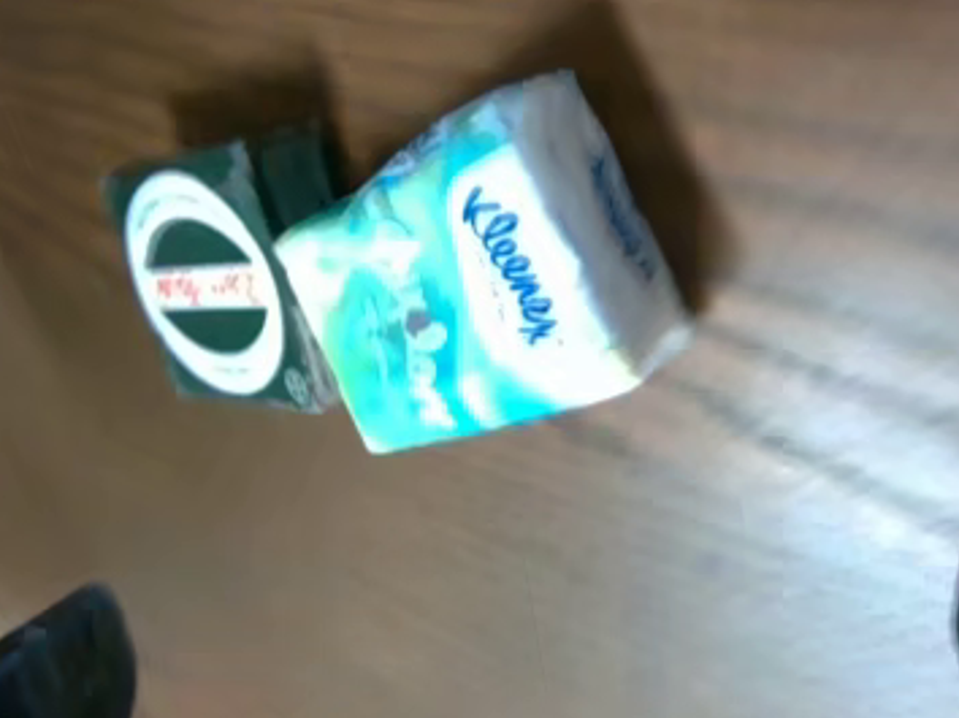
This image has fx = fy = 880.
1. If the photo were rotated 180 degrees, which side of the teal packet located at [478, 275] would the green packet located at [201, 207] be on, right or left?
right
2. If a sheet were pulled sideways across the picture so it covered the teal packet located at [478, 275] before the green packet located at [201, 207], which side would it come from, right or left?
right
